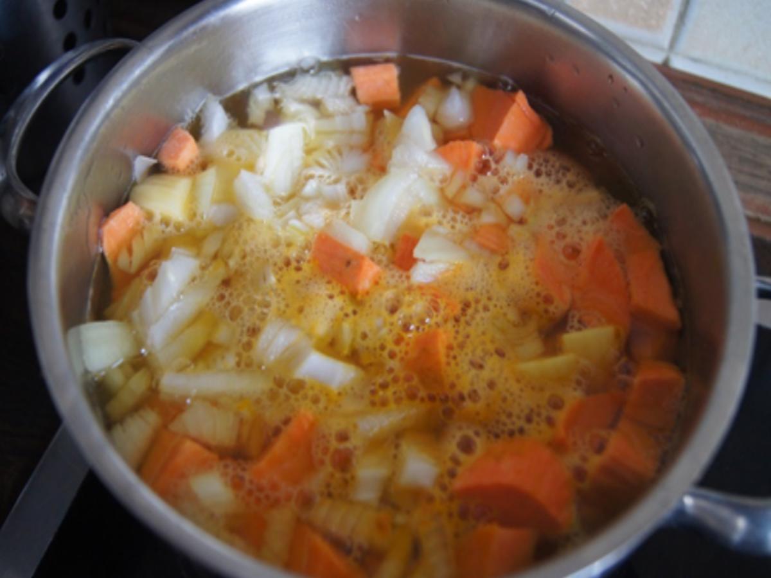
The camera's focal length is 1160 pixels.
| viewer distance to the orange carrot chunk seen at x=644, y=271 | 35.2 cm. |
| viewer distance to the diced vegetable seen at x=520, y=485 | 30.9 cm. |
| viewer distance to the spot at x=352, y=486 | 31.8 cm. |
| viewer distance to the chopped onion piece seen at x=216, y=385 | 33.2 cm. |
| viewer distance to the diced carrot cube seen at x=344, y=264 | 35.3 cm. |
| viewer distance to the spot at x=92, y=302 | 34.9 cm. |
